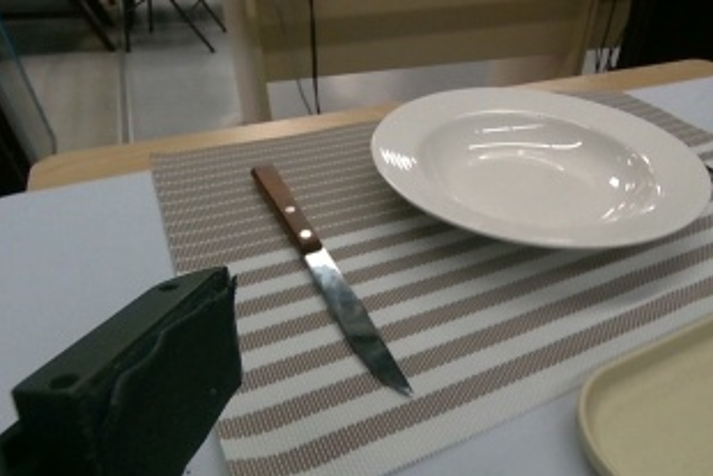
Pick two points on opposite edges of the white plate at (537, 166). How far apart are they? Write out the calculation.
Physical size ~ 20.6 cm
Edge pixels: (373, 135), (707, 202)
Size in the image = sqrt((707 - 373)**2 + (202 - 135)**2) = 341 px
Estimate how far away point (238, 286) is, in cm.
26.1
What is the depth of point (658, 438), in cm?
20.3
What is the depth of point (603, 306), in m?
0.264
